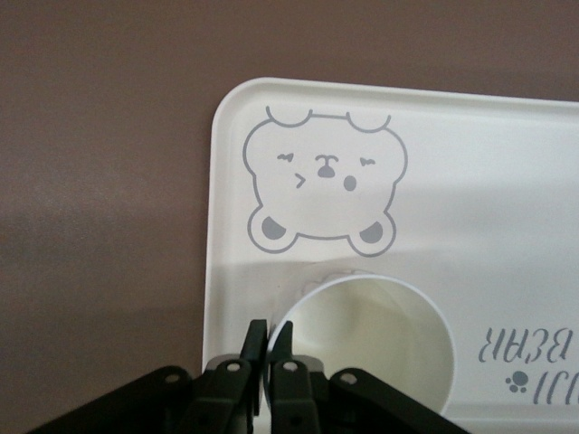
[request] Looking at this photo, what's the depth of the tray seen at (498, 181) in millimeters? Tell me briefly.
[reply] From the viewpoint of this photo, the tray seen at (498, 181) is 230 mm away.
